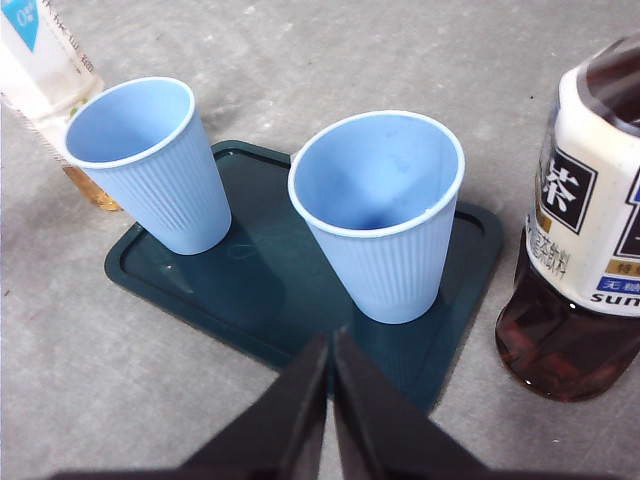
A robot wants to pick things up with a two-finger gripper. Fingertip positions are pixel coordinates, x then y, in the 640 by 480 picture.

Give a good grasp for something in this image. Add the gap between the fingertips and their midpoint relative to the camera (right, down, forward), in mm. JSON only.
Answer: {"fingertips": [[82, 186], [216, 156]], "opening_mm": 90, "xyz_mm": [-114, -42, 288]}

